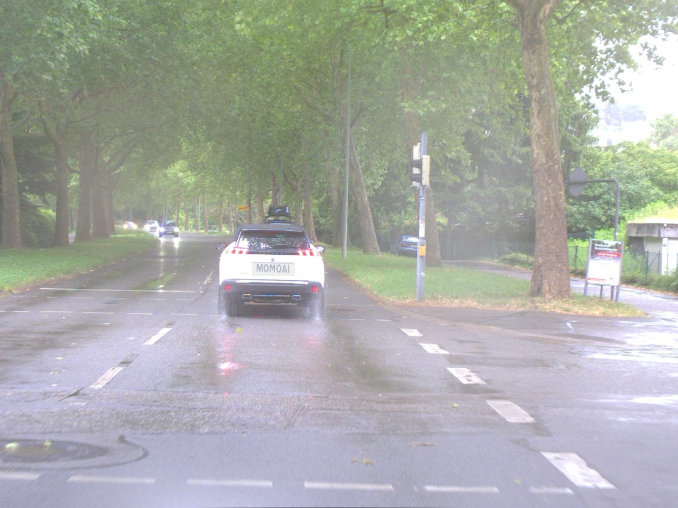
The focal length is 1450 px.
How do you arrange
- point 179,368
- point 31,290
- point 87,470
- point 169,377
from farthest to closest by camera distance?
1. point 31,290
2. point 179,368
3. point 169,377
4. point 87,470

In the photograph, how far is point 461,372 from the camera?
15.9 meters

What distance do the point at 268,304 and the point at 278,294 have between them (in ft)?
1.13

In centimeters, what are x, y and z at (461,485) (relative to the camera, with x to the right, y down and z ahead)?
(75, 141, 891)

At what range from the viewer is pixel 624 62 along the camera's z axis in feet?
111

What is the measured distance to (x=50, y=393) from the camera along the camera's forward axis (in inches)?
506

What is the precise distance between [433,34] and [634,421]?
88.5 feet

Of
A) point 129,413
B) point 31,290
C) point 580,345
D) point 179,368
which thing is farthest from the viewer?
point 31,290

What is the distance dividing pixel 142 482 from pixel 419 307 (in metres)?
19.3

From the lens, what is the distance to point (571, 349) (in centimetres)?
1986

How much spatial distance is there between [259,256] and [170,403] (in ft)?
35.2

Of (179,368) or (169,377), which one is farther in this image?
(179,368)

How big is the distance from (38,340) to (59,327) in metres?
2.22

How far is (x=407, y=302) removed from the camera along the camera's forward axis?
28.6 metres

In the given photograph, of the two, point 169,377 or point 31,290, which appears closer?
point 169,377

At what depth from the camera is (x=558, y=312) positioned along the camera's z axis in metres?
26.6

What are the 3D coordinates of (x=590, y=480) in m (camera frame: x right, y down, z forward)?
(1.60, 1.44, 9.30)

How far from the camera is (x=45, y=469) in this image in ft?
29.2

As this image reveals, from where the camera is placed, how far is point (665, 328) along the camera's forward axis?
24.7 meters

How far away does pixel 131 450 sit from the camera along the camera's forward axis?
9.71m

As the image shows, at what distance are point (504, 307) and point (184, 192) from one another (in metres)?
7.37

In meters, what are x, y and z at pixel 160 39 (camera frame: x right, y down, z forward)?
(-6.07, -7.25, 49.18)

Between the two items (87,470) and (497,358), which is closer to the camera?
(87,470)
